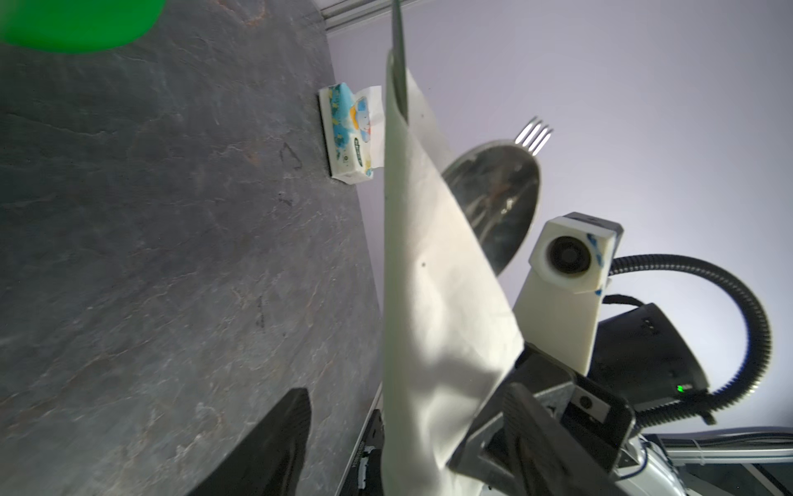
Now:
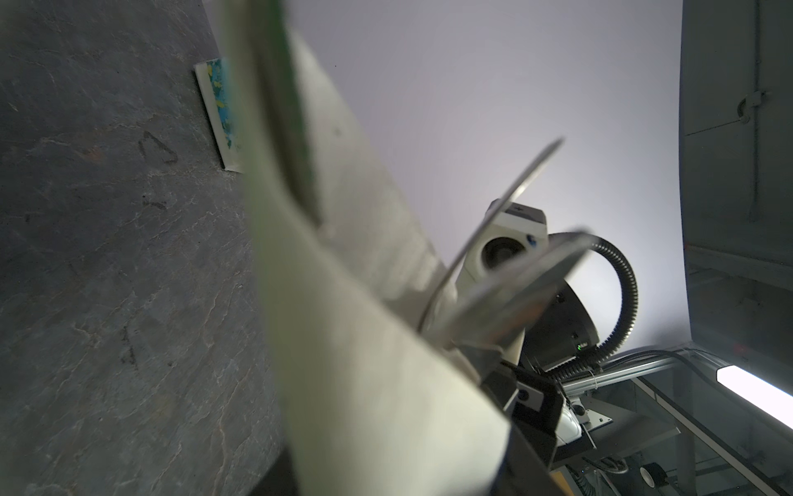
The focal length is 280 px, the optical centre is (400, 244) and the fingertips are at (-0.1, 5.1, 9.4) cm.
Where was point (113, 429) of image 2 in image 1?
[247, 377]
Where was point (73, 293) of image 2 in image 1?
[234, 263]
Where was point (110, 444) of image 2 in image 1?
[244, 389]
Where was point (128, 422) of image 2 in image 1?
[255, 374]
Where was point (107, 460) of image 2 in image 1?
[241, 400]
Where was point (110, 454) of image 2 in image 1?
[243, 397]
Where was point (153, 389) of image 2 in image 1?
[272, 352]
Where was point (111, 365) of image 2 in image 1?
[250, 325]
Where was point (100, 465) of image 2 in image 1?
[237, 403]
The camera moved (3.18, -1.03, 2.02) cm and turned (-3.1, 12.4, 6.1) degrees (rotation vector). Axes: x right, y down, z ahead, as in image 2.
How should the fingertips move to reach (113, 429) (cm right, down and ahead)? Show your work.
In image 1: (247, 377)
Lens distortion: small
Corrected for the turn = (247, 377) rotated by (3.1, -12.4, -6.1) degrees = (180, 398)
Parallax in x = 180 - 113 = 67 px
Pixels from centre = 180 - 400 = -220 px
Depth = (focal length * move right - pixels from centre * move ahead) / parallax = (280 * 3.18 - (-220) * 2.02) / 67 = (890.4 - (-444.4)) / 67 = 1334.8 / 67 = 19.9 cm
Right of the camera ~ -20.5 cm
Down from the camera ~ 12.3 cm
From the fingertips = (right, down, depth) - fingertips = (-20.5, 12.3, 19.9) - (-0.1, 5.1, 9.4) = (-20.4, 7.2, 10.5) cm
Between the fingers? no
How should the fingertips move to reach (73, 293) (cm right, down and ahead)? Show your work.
In image 1: (234, 263)
Lens distortion: small
Corrected for the turn = (234, 263) rotated by (3.1, -12.4, -6.1) degrees = (142, 274)
Parallax in x = 142 - 73 = 69 px
Pixels from centre = 142 - 400 = -258 px
Depth = (focal length * move right - pixels from centre * move ahead) / parallax = (280 * 3.18 - (-258) * 2.02) / 69 = (890.4 - (-521.16)) / 69 = 1411.56 / 69 = 20.5 cm
Right of the camera ~ -24.1 cm
Down from the camera ~ 3.4 cm
From the fingertips = (right, down, depth) - fingertips = (-24.1, 3.4, 20.5) - (-0.1, 5.1, 9.4) = (-24.0, -1.7, 11.1) cm
Between the fingers? no
